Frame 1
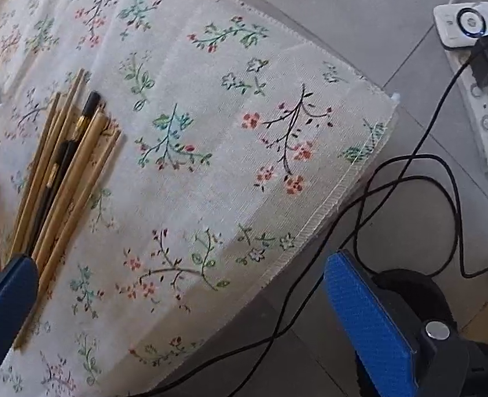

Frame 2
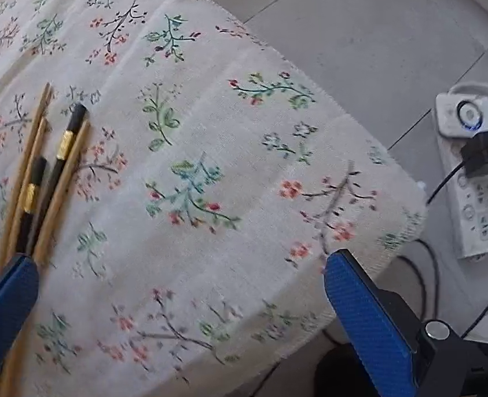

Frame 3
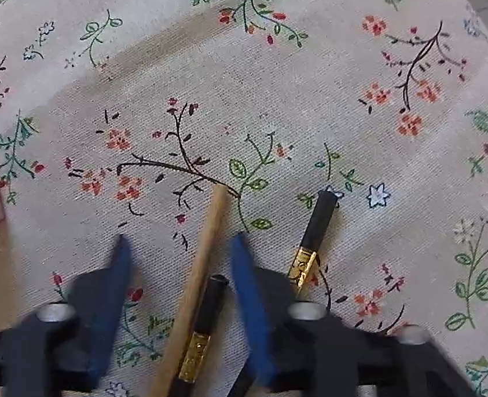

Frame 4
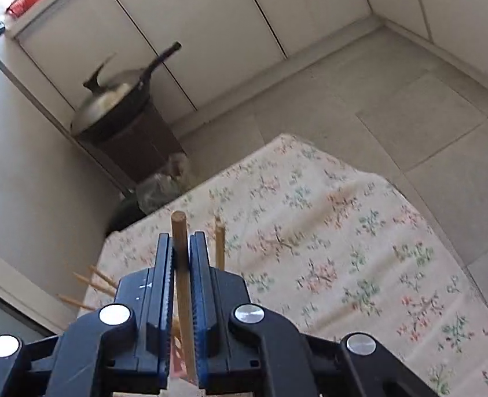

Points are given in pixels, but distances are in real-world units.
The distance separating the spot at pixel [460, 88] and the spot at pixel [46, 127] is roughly 1.31 meters.
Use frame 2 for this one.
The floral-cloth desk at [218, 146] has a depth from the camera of 0.20 meters.
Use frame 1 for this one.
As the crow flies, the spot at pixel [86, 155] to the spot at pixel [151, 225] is 0.08 meters.
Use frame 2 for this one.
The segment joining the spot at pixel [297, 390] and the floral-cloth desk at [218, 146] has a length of 0.36 meters.
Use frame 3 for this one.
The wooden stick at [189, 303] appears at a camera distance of 0.12 meters.
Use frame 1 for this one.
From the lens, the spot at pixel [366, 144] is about 0.18 meters away.
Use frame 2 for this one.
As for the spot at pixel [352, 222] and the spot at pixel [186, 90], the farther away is the spot at pixel [186, 90].
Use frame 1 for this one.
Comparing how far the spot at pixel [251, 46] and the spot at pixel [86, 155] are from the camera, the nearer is the spot at pixel [251, 46].
